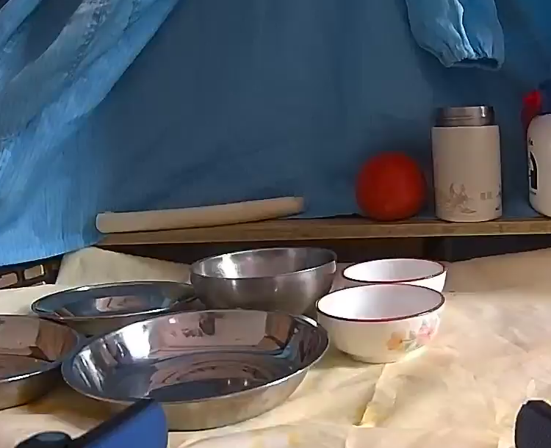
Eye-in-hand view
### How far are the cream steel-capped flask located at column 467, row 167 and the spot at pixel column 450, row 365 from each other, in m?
It comes to 0.223 m.

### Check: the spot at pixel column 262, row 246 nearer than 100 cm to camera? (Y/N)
Y

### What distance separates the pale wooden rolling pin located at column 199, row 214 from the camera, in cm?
Somewhere near 58.7 cm.

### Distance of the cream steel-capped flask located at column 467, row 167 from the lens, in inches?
18.7 in or so.

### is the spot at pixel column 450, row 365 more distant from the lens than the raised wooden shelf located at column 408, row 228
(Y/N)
N

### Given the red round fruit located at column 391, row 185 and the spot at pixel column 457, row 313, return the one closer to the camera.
The spot at pixel column 457, row 313, by the look of it.

